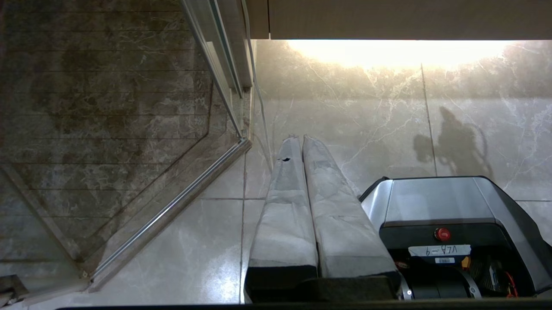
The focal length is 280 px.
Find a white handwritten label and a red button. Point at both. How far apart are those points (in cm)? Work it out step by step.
White handwritten label: at (443, 250), depth ≈ 52.0 cm
Red button: at (441, 231), depth ≈ 52.3 cm
Difference across the image ≈ 3.4 cm
Depth difference = 52.3 - 52.0 = 0.3 cm
Total distance = √(difference across the image² + depth difference²) = √(3.4² + 0.3²) = 3.4 cm
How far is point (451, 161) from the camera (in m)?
0.77
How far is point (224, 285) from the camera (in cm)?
71.4
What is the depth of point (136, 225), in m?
0.73
